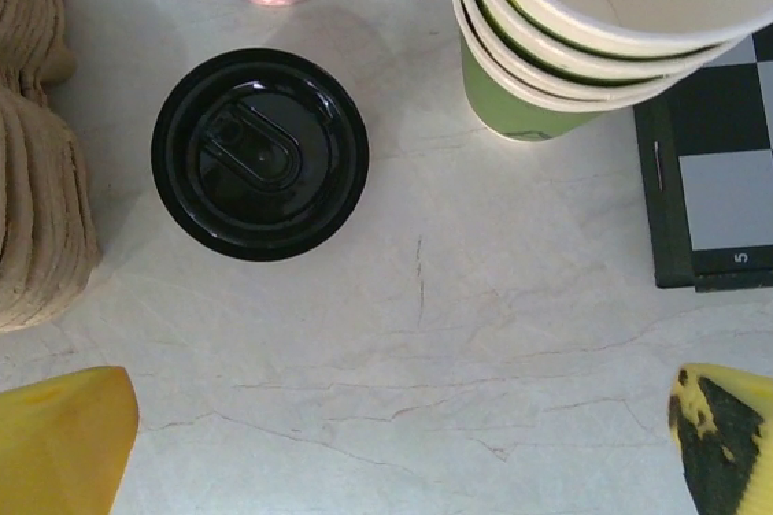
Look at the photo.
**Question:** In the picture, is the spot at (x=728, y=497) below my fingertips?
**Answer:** Yes

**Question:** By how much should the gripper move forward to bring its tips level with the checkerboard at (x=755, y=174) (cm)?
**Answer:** 14.5

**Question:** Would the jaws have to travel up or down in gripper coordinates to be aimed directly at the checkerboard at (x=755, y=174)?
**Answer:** down

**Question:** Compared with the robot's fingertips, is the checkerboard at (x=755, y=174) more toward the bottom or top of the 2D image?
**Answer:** Top

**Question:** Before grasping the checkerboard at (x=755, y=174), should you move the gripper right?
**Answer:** Yes

